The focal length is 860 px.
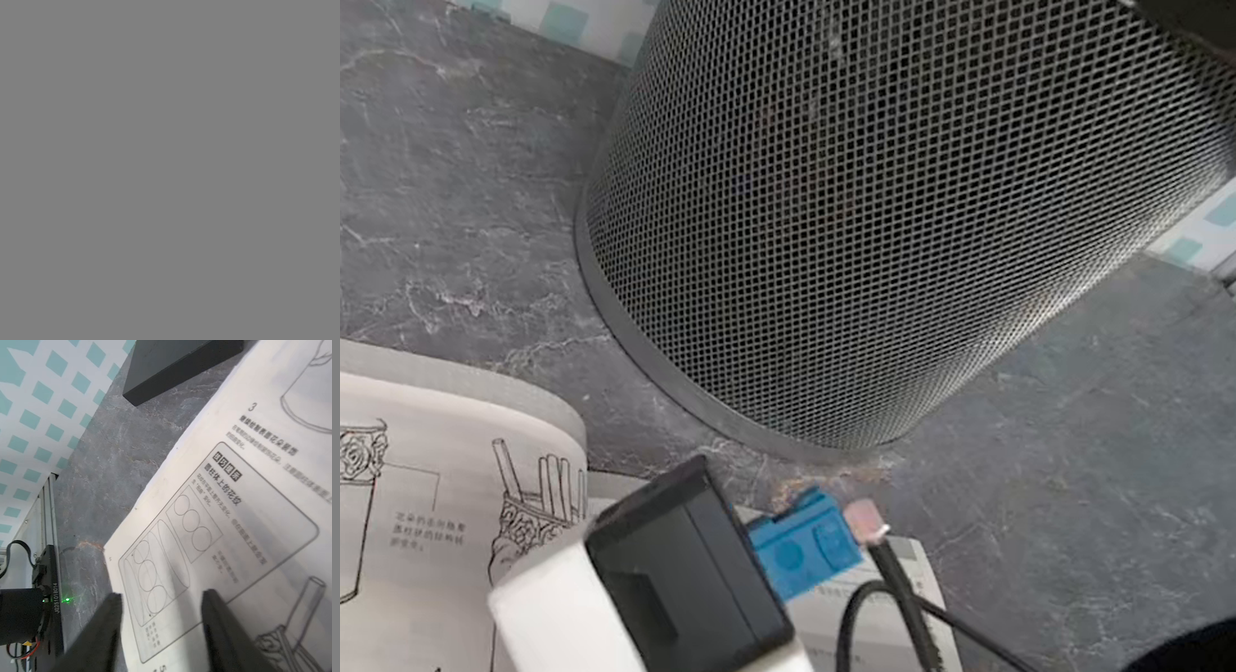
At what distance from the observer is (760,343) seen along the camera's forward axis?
37.6 centimetres

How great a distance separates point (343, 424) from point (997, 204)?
241 millimetres

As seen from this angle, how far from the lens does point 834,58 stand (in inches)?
12.35

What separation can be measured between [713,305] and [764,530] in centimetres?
23.9

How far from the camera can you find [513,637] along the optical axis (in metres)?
0.109

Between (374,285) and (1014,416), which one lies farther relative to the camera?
(1014,416)

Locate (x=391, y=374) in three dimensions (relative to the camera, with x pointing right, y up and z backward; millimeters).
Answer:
(-154, -14, -312)

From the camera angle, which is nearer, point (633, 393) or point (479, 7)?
point (633, 393)

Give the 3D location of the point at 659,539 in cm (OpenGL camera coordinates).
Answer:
(-1.8, -2.7, -12.0)

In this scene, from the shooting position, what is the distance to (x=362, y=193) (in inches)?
14.88

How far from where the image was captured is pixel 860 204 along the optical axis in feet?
1.096

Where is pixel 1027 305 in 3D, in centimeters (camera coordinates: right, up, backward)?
(8.4, 1.1, -37.3)

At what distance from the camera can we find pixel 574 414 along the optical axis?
0.364m

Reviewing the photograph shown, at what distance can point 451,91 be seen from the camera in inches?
18.23

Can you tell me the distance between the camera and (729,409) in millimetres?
405

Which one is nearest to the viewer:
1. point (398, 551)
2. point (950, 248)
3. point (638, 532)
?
point (638, 532)

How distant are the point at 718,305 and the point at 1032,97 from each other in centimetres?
13.7

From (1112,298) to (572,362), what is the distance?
481 millimetres

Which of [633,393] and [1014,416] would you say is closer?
[633,393]

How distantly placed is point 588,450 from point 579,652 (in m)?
0.259

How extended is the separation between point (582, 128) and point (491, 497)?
271 millimetres

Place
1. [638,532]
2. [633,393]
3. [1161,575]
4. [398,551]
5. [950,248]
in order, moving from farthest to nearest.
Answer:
[1161,575]
[633,393]
[950,248]
[398,551]
[638,532]

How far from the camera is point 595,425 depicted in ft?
1.228
